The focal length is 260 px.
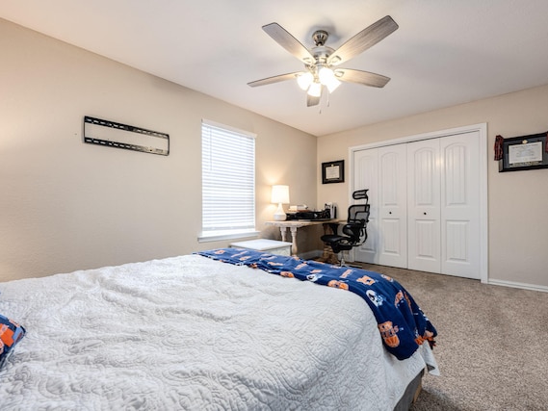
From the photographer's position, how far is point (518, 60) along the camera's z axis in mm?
2493

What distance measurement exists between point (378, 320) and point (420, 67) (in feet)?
8.68

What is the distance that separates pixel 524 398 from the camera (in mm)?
1399

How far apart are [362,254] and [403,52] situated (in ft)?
10.4

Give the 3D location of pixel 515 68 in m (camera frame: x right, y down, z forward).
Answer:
(2.50, -1.41, 2.65)

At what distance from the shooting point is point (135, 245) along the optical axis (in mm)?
2683

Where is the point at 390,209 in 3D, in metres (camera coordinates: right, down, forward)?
(1.92, 0.06, 4.24)

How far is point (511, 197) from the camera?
10.5 ft

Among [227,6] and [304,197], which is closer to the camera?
[227,6]

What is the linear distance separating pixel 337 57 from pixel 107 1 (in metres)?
1.69

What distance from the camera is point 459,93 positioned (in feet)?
10.6

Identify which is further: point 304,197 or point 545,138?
point 304,197

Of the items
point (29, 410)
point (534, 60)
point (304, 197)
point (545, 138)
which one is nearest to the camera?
point (29, 410)

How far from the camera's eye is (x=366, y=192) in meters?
4.41

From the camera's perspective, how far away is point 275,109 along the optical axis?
374 centimetres

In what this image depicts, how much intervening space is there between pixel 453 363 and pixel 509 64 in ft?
9.37

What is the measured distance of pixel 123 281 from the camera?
1404 mm

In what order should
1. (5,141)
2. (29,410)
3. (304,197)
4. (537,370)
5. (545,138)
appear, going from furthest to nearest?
(304,197) → (545,138) → (5,141) → (537,370) → (29,410)

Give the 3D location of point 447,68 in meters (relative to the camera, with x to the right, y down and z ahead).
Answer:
(1.78, -1.40, 2.64)

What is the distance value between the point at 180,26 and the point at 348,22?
1.31 meters

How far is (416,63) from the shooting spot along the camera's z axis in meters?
2.54

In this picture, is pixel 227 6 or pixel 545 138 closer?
pixel 227 6

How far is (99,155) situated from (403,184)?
403cm
